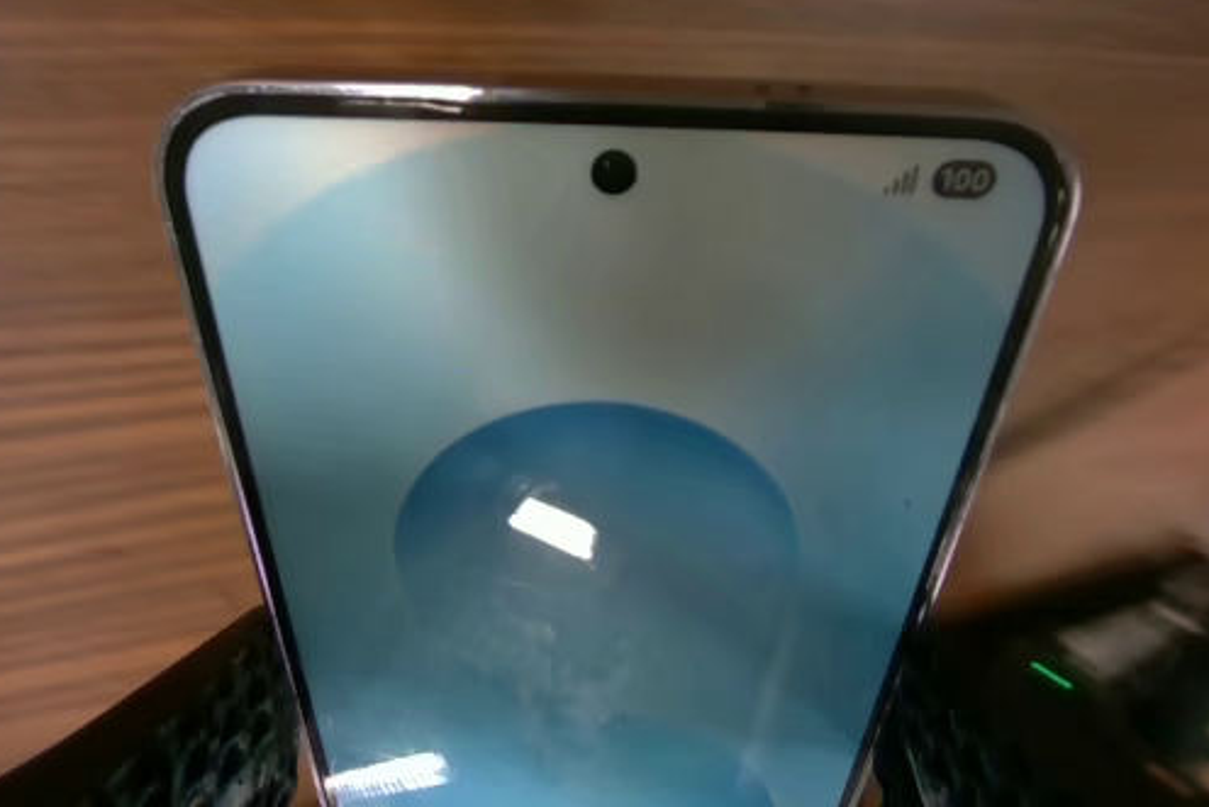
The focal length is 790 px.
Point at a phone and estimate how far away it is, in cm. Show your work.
Position in the image: (615, 330)
Edge pixels: (222, 441), (982, 455)
Span in the image = sqrt((982 - 222)^2 + (455 - 441)^2) = 760 px
Physical span ≈ 7.3 cm
Distance from the camera = focal length * physical span / span in the image = 790 * 7.3 / 760 = 7.6 cm
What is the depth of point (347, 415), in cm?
7.3
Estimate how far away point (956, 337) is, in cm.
7.0
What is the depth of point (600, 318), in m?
0.070
